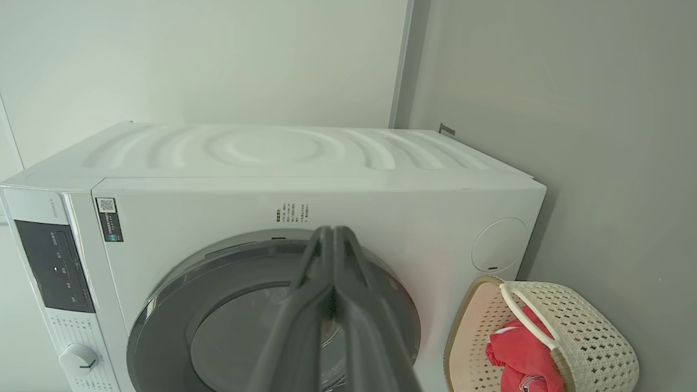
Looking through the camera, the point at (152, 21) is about 76 cm away.
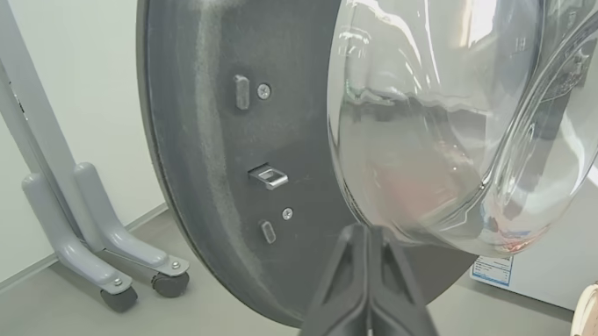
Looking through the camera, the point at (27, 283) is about 87 cm away.
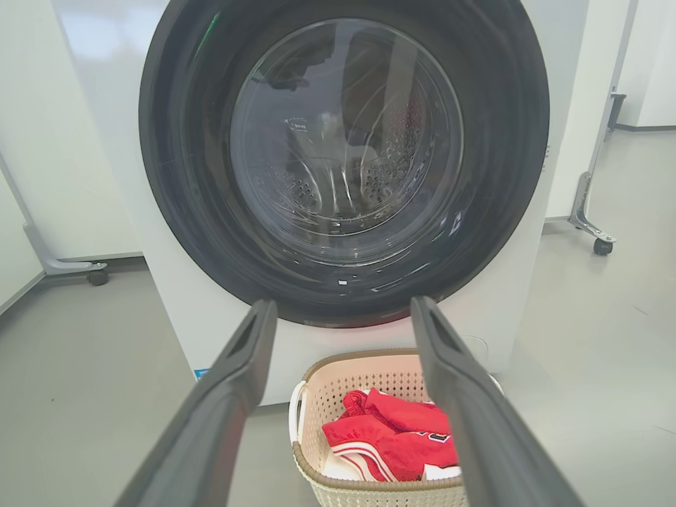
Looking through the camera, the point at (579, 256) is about 106 cm away.
